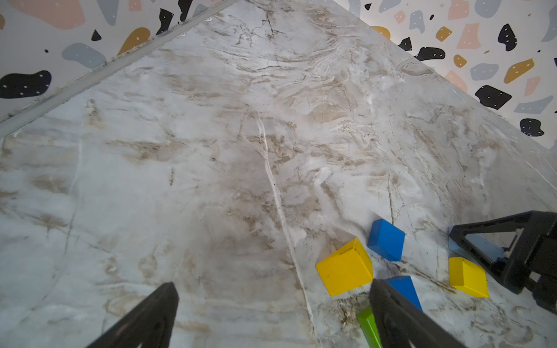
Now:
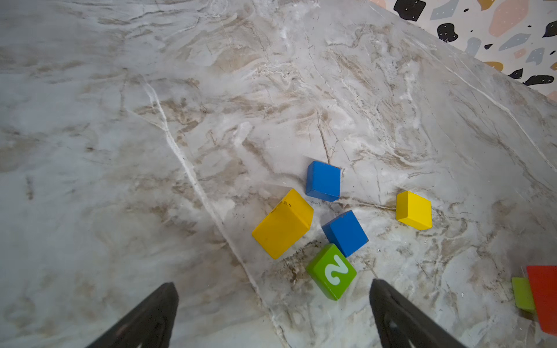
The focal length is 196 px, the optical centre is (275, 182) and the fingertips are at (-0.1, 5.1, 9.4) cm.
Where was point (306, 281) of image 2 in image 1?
[355, 327]
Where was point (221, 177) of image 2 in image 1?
[299, 209]
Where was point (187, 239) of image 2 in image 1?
[265, 251]
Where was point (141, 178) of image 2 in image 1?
[242, 191]
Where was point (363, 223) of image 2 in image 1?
[418, 292]
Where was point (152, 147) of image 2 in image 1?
[253, 168]
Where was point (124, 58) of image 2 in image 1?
[247, 97]
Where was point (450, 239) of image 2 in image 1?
[510, 344]
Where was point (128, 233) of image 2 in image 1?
[225, 232]
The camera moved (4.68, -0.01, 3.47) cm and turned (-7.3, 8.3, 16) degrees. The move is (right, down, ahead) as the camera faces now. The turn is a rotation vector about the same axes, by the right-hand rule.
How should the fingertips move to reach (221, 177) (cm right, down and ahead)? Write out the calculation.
In image 1: (299, 209)
Lens distortion: small
Corrected for the turn = (299, 209) rotated by (7.3, -8.3, -16) degrees = (274, 180)
Shift in x = 274 − 221 = 53 px
Pixels from centre = 274 − 275 = -1 px
Depth = (focal length × move right − pixels from centre × move ahead) / shift = (196 × 4.68 − (-1) × 3.47) / 53 = (917.28 − (-3.47)) / 53 = 920.75 / 53 = 17.4 cm
Right of the camera = (x − centre x) × depth / focal length = (221 − 275) × 17.4 / 196 = -4.8 cm
Down from the camera = (y − centre y) × depth / focal length = (177 − 182) × 17.4 / 196 = -0.4 cm
From the fingertips = (right, down, depth) − fingertips = (-4.8, -0.4, 17.4) − (-0.1, 5.1, 9.4) = (-4.7, -5.5, 8.0) cm
Between the fingers? no
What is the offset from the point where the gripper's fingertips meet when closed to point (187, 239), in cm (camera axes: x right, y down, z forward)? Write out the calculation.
In image 1: (265, 251)
Lens distortion: small
Corrected for the turn = (265, 251) rotated by (7.3, -8.3, -16) degrees = (253, 229)
Shift in x = 253 − 187 = 66 px
Pixels from centre = 253 − 275 = -22 px
Depth = (focal length × move right − pixels from centre × move ahead) / shift = (196 × 4.68 − (-22) × 3.47) / 66 = (917.28 − (-76.34)) / 66 = 993.62 / 66 = 15.1 cm
Right of the camera ≈ -6.7 cm
Down from the camera ≈ 4.0 cm
From the fingertips = (right, down, depth) − fingertips = (-6.7, 4.0, 15.1) − (-0.1, 5.1, 9.4) = (-6.6, -1.1, 5.7) cm
Between the fingers? no
